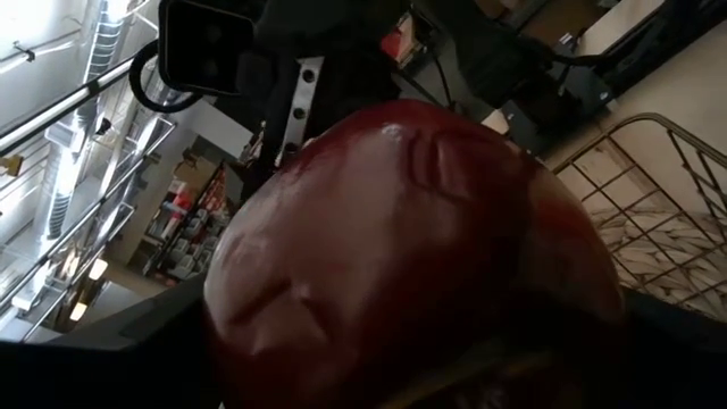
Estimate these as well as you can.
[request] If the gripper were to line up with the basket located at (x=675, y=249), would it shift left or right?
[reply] Looks like right.
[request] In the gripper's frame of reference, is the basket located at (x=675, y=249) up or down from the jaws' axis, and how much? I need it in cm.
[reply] The gripper should go 8 centimeters down.
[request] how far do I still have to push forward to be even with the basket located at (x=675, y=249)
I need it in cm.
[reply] Estimated 17 centimeters.
